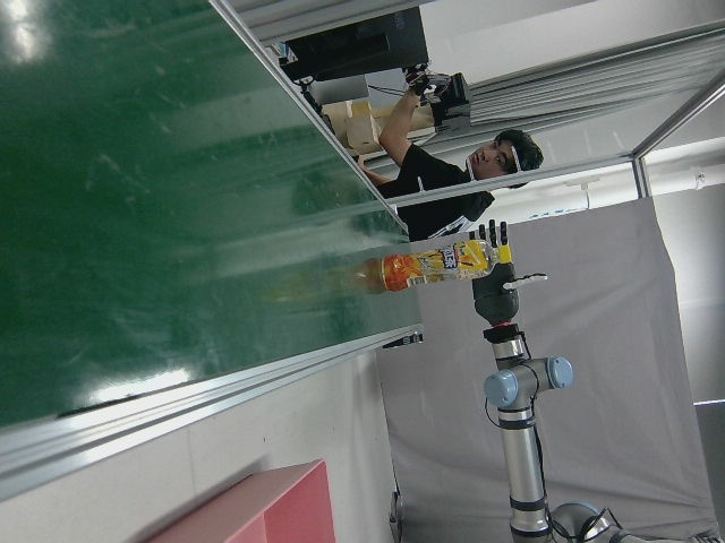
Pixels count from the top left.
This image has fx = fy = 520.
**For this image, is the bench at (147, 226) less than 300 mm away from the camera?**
Yes.

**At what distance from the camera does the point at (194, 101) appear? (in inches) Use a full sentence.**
The point at (194, 101) sits 11.9 in from the camera.

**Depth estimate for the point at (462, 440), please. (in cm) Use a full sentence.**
The camera sees the point at (462, 440) at a depth of 166.5 cm.

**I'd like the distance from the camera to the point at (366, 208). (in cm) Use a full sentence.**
The distance between the lens and the point at (366, 208) is 87.1 cm.

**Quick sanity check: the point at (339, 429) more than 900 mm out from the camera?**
Yes.

